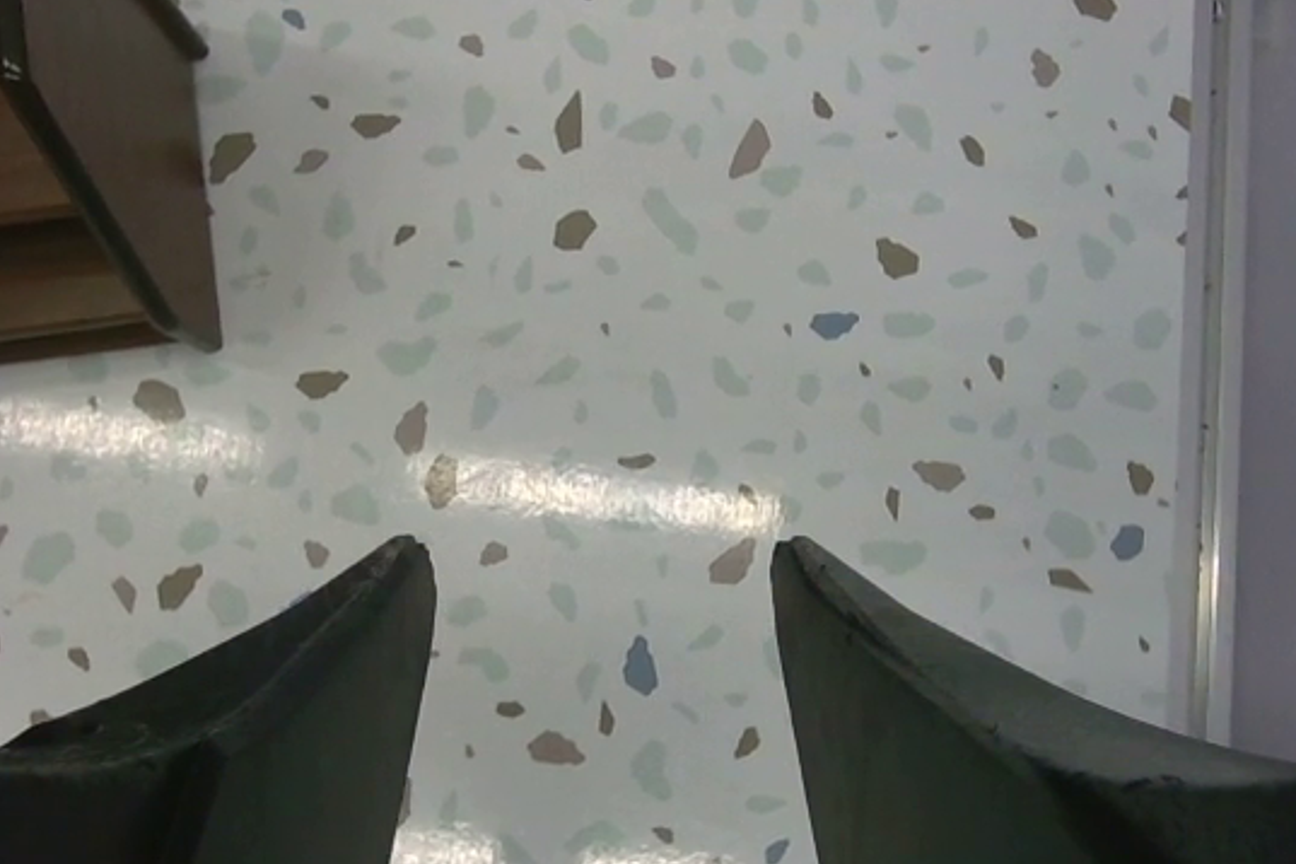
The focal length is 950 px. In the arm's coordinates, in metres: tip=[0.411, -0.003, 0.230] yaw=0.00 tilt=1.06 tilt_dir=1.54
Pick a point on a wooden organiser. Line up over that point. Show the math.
Wooden organiser: at (13, 206)
Going straight down, the gripper lands at: (580, 597)
Error right in the image ~ -0.171 m
Error up in the image ~ 0.112 m
Image right, in the arm's axes = (cos(yaw), sin(yaw)) = (cos(0.00), sin(0.00)) = (1.000, 0.000)
Image up, in the arm's axes = (-sin(yaw), cos(yaw)) = (0.000, 1.000)
Move = error right * image right + error up * image up = -0.171 * (1.000, 0.000) + 0.112 * (0.000, 1.000) = (-0.171, 0.112) m
New position = tip + move = (0.411, -0.003) + (-0.171, 0.112) = (0.240, 0.109) m
Length of the move = sqrt((-0.171)**2 + 0.112**2) = 0.204 m
Lined up before moving (within 0.02 m)? 0.204 >= 0.02, so no
